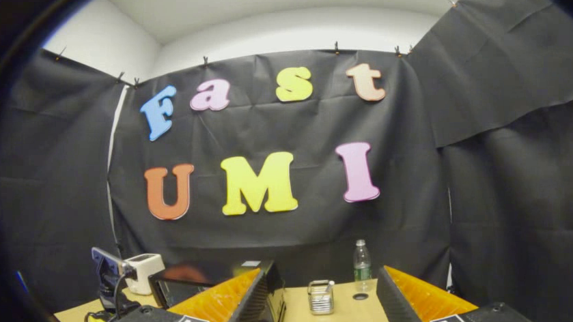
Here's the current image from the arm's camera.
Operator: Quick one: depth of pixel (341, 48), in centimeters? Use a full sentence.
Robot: Measured from the camera, pixel (341, 48) is 133.7 centimeters away.
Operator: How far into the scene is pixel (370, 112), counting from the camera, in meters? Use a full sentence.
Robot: The z-distance from the camera to pixel (370, 112) is 1.082 meters.
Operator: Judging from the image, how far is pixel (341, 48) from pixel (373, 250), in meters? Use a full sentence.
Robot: Pixel (341, 48) and pixel (373, 250) are 1.458 meters apart.
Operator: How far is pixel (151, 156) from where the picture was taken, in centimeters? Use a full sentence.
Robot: Pixel (151, 156) sits 108.1 centimeters from the camera.
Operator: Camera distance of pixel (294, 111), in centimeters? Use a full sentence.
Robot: The z-distance from the camera to pixel (294, 111) is 114.0 centimeters.
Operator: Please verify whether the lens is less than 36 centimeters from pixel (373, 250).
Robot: no
